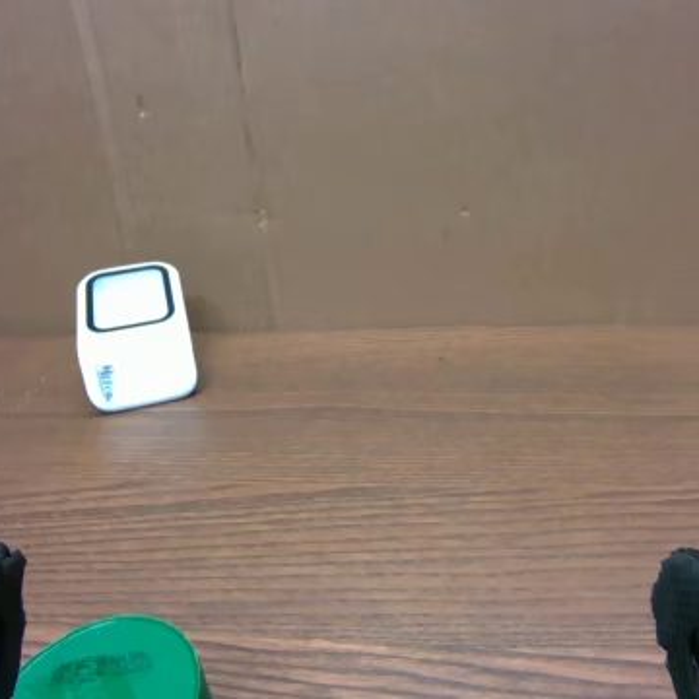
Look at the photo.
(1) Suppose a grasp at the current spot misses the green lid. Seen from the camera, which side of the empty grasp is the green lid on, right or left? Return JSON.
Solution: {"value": "left"}
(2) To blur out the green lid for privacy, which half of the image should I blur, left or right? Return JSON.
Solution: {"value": "left"}
